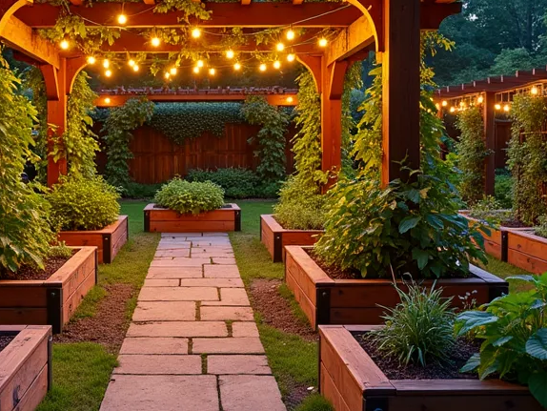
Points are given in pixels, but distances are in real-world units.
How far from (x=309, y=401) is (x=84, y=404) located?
1128mm

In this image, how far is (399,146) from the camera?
16.2ft

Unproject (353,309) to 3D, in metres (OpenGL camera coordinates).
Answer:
(0.53, -0.70, -4.70)

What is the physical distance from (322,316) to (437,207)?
1.13m

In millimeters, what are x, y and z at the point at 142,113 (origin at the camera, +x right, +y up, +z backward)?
(-2978, 2081, -14992)

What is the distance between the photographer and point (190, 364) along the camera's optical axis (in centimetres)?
405

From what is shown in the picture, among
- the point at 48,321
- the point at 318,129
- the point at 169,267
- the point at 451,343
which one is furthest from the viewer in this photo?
the point at 318,129

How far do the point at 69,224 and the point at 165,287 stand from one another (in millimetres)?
1973

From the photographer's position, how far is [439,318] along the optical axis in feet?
10.7

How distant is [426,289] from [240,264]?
123 inches

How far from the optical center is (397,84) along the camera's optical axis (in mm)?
4944

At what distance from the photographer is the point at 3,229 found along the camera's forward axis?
4.64m

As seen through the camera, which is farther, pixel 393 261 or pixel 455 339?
pixel 393 261

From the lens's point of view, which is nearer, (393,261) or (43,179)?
(393,261)

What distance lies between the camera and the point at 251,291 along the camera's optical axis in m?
6.21

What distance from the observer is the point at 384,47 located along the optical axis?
200 inches

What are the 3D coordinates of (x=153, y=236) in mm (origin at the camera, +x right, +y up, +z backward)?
(-1772, -453, -9859)

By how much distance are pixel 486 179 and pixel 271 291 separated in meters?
6.27

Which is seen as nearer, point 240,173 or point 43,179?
point 43,179

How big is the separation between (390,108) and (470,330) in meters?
2.22

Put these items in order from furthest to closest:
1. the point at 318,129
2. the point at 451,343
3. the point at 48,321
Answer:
the point at 318,129
the point at 48,321
the point at 451,343

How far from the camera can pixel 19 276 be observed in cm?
479

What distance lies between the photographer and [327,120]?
27.9ft
